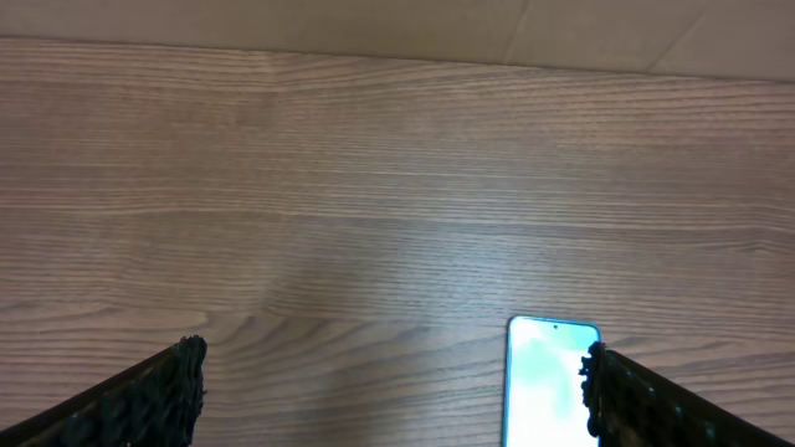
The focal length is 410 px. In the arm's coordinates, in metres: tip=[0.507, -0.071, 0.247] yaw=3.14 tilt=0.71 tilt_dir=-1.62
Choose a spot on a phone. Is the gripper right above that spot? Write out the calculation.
Phone: pixel (550, 379)
Going straight down, the gripper lands at: (384, 339)
Offset right in the picture ~ 0.135 m
Offset up in the picture ~ -0.030 m
Picture right, in the arm's axes = (cos(yaw), sin(yaw)) = (cos(3.14), sin(3.14)) = (-1.000, 0.002)
Picture up, in the arm's axes = (-sin(yaw), cos(yaw)) = (-0.002, -1.000)
Move = offset right * picture right + offset up * picture up = 0.135 * (-1.000, 0.002) + (-0.030) * (-0.002, -1.000) = (-0.135, 0.030) m
Goal = tip + move = (0.507, -0.071) + (-0.135, 0.030) = (0.372, -0.041) m
Length of the move = sqrt((-0.135)**2 + 0.030**2) = 0.138 m
Lined up (within 0.02 m)? 0.138 >= 0.02, so no
